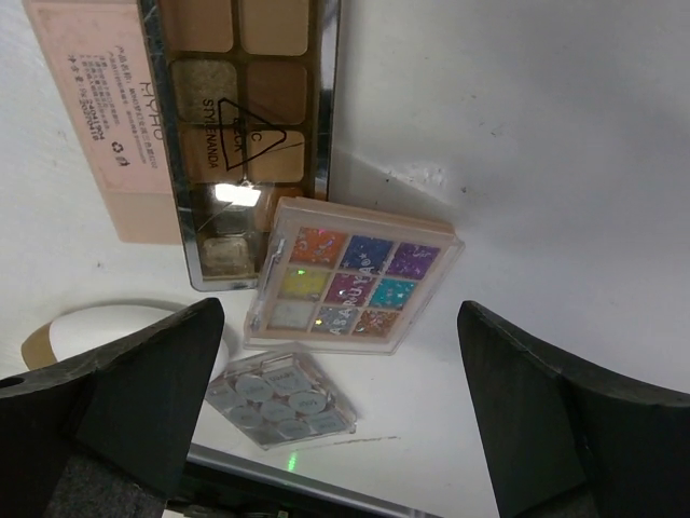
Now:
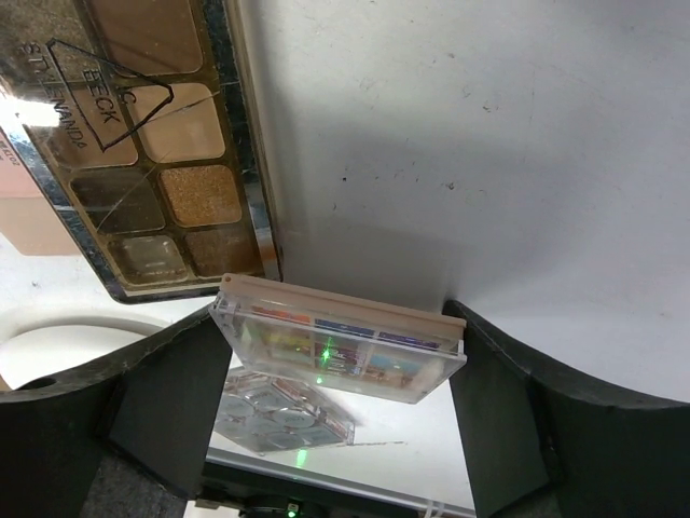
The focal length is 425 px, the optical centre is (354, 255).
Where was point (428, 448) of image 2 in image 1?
[418, 443]
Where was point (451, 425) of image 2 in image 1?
[441, 416]
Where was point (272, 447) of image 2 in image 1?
[278, 438]
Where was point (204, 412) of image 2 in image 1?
on the gripper
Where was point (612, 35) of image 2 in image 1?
[576, 91]
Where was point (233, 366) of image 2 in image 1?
[259, 350]
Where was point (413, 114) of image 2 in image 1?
[444, 135]
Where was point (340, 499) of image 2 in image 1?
[327, 507]
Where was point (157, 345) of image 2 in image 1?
on the gripper
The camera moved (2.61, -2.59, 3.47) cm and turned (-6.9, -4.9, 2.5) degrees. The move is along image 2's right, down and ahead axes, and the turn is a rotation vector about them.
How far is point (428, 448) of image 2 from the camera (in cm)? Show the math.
Match in image 1: (418, 443)
Lens distortion: small
Corrected for the turn = (418, 443) rotated by (6.9, 4.9, -2.5) degrees = (459, 384)
Disparity in y = 384 - 448 = -64 px
Pixels from centre = 384 - 255 = 129 px
Depth = (focal length × move down - pixels from centre × move ahead) / disparity = (425 × (-2.59) - 129 × 3.47) / (-64) = (-1100.75 - 447.63) / (-64) = -1548.38 / (-64) = 24.2 cm
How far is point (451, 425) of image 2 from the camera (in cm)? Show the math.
Match in image 1: (441, 416)
Lens distortion: small
Corrected for the turn = (441, 416) rotated by (6.9, 4.9, -2.5) degrees = (481, 358)
Disparity in y = 358 - 425 = -67 px
Pixels from centre = 358 - 255 = 103 px
Depth = (focal length × move down - pixels from centre × move ahead) / disparity = (425 × (-2.59) - 103 × 3.47) / (-67) = (-1100.75 - 357.41) / (-67) = -1458.16 / (-67) = 21.8 cm
